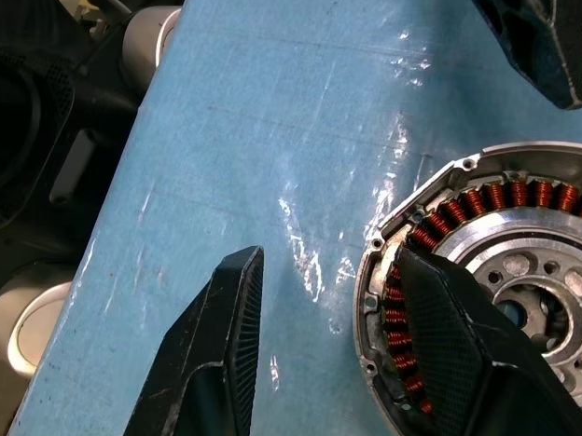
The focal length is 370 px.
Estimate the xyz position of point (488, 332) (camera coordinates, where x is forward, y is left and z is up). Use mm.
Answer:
(64, -34, -20)

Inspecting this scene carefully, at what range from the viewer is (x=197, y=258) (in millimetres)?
154

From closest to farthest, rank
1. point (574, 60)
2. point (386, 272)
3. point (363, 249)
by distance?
point (574, 60), point (386, 272), point (363, 249)

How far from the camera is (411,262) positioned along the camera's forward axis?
0.312 feet

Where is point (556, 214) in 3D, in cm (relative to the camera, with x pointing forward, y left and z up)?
(9.9, -7.1, 0.1)

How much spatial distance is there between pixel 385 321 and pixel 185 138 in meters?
0.118

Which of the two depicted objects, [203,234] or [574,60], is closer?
[574,60]

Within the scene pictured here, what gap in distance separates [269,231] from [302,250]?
16 mm

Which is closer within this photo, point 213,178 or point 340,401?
point 340,401

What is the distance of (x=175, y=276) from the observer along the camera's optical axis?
0.155 metres

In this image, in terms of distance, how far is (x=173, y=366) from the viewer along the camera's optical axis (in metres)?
0.061

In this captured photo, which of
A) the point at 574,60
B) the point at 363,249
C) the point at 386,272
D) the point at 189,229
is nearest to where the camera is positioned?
the point at 574,60

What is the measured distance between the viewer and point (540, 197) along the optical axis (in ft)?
0.347

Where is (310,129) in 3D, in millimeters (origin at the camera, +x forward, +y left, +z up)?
(153, -8, 37)

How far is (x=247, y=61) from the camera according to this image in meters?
0.167

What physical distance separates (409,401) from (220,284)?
0.067m

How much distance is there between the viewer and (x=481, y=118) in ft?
0.450

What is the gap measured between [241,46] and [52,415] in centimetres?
18.6

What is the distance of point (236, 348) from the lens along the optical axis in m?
0.065

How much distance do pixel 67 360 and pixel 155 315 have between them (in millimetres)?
48

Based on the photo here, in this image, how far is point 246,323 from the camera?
0.240ft

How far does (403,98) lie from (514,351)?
11.1 cm

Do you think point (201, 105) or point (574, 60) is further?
point (201, 105)
